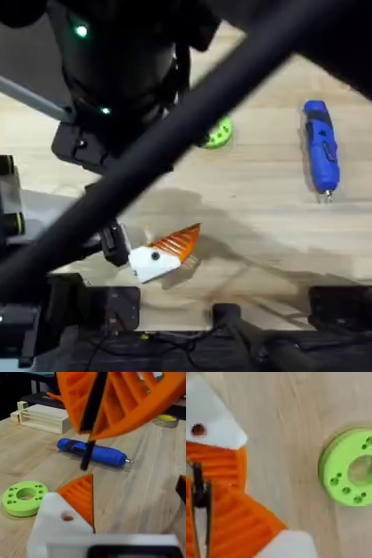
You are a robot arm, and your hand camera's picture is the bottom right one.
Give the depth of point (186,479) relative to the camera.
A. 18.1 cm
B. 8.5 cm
A. 18.1 cm
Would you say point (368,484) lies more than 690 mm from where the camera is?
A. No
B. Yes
A. No
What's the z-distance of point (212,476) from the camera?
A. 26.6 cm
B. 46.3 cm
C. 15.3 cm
A. 26.6 cm
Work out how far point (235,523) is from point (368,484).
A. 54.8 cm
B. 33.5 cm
B. 33.5 cm
